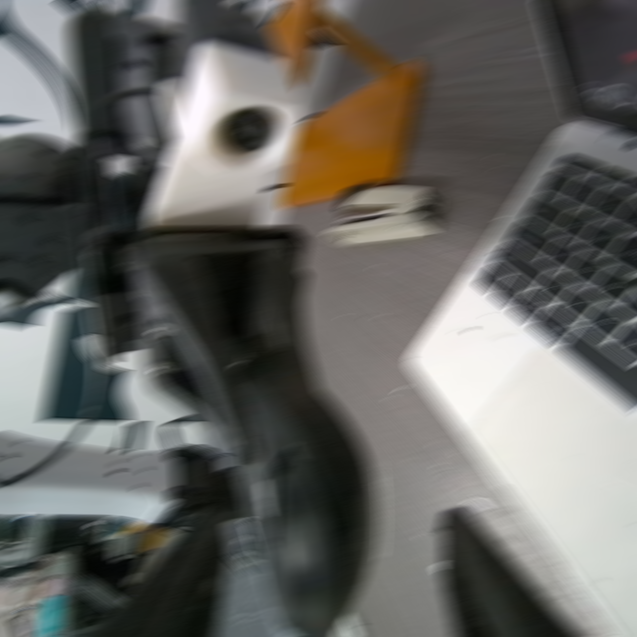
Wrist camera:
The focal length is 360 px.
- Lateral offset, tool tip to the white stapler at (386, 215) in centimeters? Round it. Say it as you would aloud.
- Five centimetres to the right
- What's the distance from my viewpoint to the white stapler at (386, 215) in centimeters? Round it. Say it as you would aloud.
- Thirty-eight centimetres
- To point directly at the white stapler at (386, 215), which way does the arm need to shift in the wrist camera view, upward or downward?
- Up
